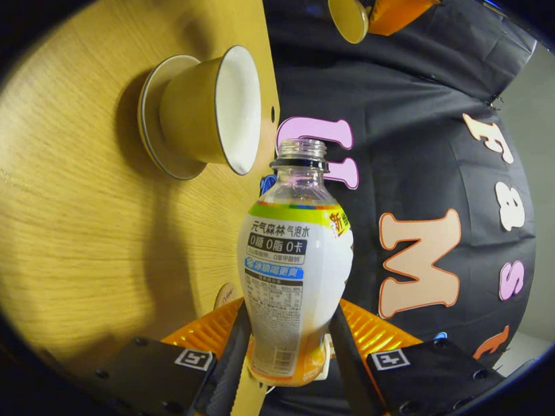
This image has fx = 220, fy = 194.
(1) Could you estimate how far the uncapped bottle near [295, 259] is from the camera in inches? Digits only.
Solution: 3.6
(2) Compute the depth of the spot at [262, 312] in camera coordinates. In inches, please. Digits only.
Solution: 4.1
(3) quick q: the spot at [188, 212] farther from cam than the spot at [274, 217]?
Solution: Yes
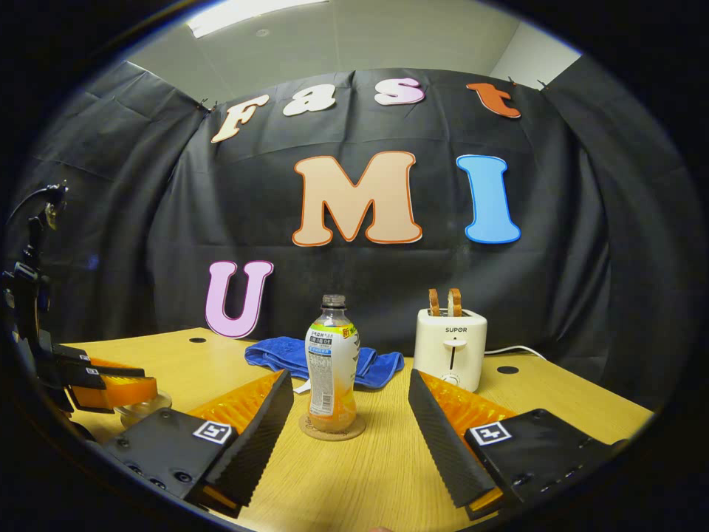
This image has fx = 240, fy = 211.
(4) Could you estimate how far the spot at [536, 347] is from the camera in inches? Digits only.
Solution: 19.6
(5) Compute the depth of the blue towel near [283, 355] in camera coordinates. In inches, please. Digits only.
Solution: 20.3
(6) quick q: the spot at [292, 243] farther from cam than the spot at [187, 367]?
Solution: Yes
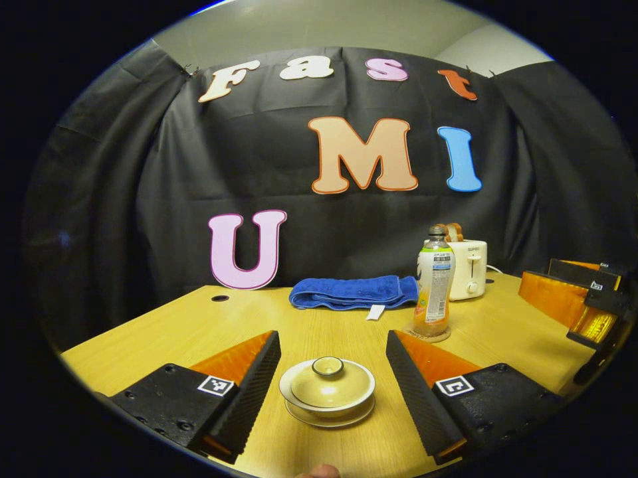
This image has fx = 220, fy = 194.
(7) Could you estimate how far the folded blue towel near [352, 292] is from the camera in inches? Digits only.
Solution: 20.5
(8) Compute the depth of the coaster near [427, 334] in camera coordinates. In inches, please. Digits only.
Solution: 11.1
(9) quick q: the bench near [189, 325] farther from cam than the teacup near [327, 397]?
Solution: Yes
